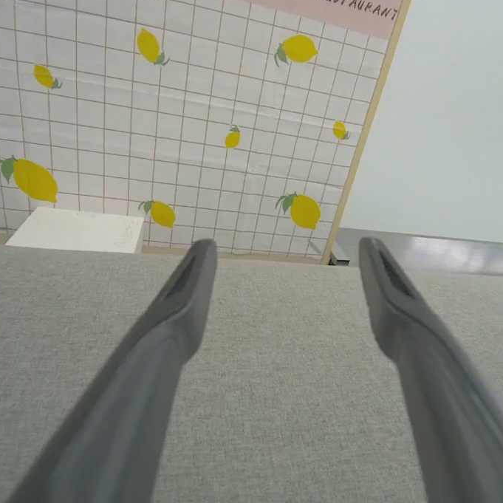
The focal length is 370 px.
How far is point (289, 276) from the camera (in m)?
0.34
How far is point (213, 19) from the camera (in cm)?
65.4
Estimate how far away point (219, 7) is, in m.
0.65
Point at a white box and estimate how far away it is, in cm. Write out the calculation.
Pixel: (78, 230)
Edge pixels: (20, 226), (140, 235)
Apparent span = √((140 − 20)² + (235 − 226)²) = 120 px
Real span ≈ 22.3 cm
Distance from the camera = focal length × real span ÷ apparent span = 370 × 22.3 ÷ 120 = 68.8 cm
